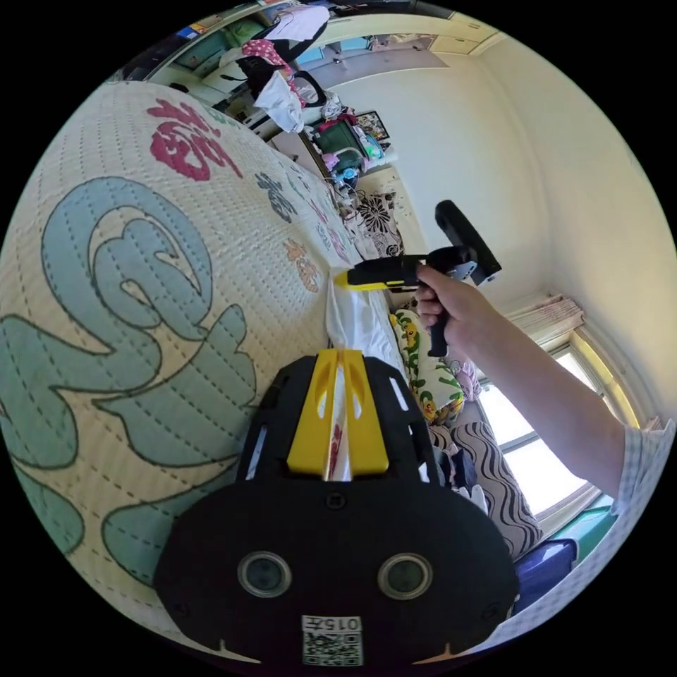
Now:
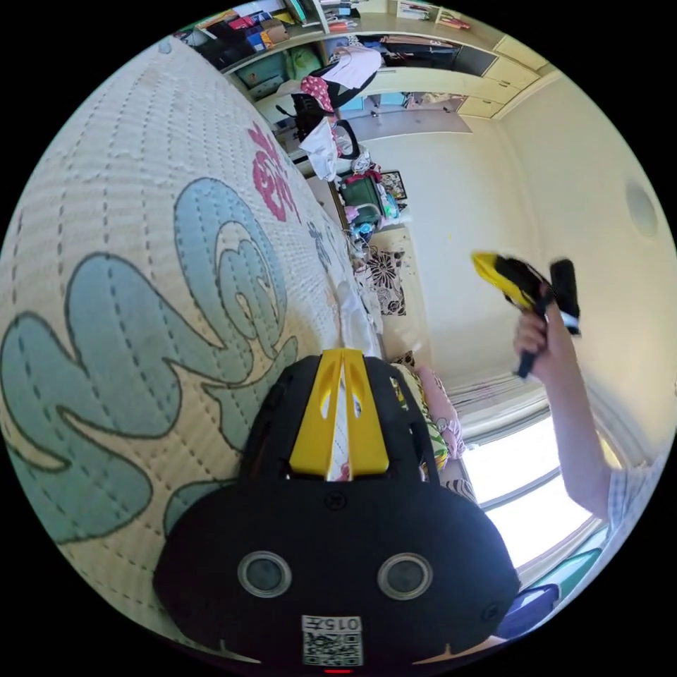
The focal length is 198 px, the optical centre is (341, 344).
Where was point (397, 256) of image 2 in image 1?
[388, 197]
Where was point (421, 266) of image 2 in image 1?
[415, 206]
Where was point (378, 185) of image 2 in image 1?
[355, 128]
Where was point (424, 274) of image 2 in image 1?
[420, 214]
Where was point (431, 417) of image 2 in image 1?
[444, 362]
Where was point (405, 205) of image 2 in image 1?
[389, 144]
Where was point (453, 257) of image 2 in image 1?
[449, 193]
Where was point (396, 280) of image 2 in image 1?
[391, 223]
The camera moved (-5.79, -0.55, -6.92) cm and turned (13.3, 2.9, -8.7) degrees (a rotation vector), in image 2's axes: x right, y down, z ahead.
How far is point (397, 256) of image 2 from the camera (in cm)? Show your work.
In image 1: (388, 197)
Lens distortion: too large to triangulate
Depth by eye ≈ 251.5 cm
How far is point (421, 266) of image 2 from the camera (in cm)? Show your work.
In image 1: (415, 206)
Lens distortion: too large to triangulate
Depth by eye ≈ 283.6 cm
